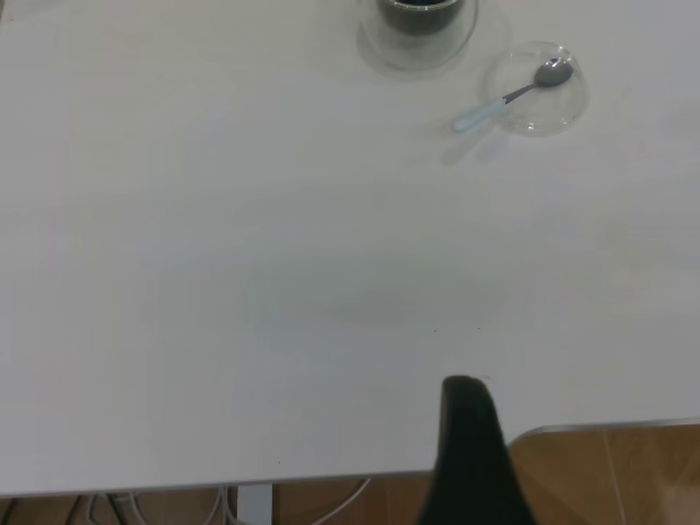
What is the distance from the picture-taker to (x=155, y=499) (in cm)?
136.0

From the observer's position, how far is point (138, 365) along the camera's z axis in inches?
18.82

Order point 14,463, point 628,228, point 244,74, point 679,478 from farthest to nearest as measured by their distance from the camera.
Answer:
point 679,478 > point 244,74 > point 628,228 > point 14,463

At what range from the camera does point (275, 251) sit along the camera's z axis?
516 mm

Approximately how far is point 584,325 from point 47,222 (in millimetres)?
416

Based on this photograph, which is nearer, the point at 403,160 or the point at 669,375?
the point at 669,375

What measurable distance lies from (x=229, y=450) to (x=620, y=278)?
12.09 inches

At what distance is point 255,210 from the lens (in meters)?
0.532

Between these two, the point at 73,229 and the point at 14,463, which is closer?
the point at 14,463

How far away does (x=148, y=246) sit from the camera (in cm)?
51.9

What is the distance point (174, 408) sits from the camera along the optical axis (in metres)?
0.464

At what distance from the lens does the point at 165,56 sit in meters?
0.603

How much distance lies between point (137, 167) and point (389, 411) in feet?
0.941

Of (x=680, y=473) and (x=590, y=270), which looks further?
(x=680, y=473)

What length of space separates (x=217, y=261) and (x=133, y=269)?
0.205 feet

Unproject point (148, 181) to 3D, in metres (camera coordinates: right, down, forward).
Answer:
(-0.169, -0.073, 0.546)

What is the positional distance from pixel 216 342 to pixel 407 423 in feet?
0.487

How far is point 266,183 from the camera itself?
54.3cm

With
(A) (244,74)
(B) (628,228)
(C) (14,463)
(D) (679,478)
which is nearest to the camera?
(C) (14,463)

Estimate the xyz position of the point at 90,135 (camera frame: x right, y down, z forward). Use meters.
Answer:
(-0.224, -0.114, 0.567)

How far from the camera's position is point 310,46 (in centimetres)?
60.6

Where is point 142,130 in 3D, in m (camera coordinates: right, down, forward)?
(-0.181, -0.118, 0.568)

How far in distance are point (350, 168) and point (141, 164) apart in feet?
0.562
